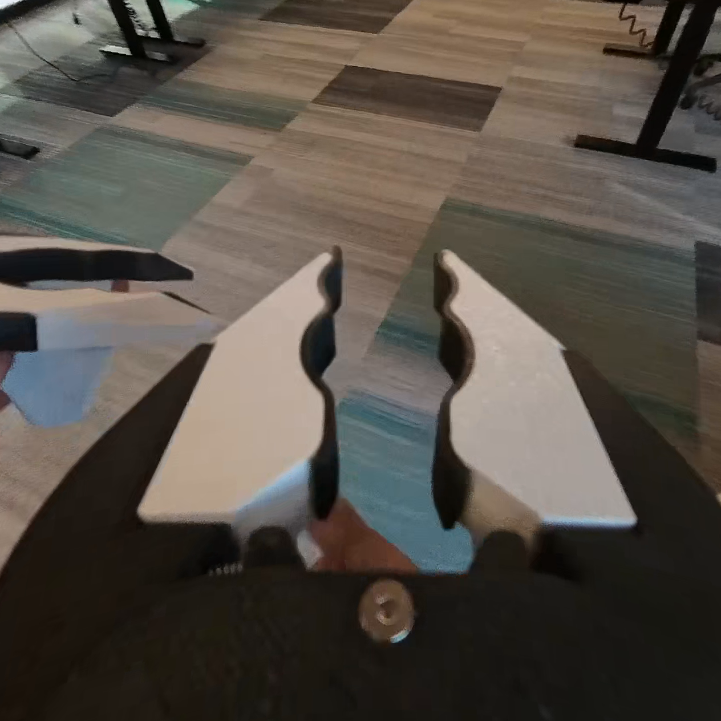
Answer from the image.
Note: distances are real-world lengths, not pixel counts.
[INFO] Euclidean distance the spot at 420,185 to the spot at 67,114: 1980 mm
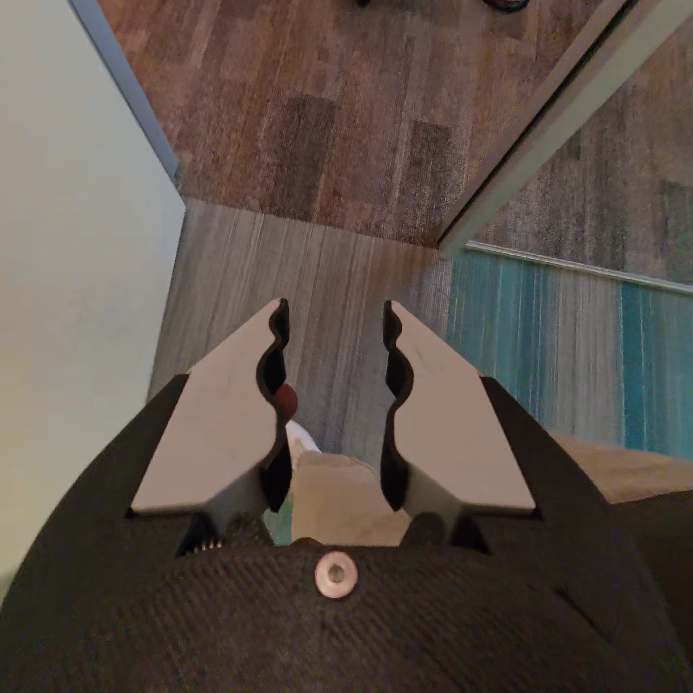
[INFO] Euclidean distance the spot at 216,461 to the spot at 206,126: 1451 mm
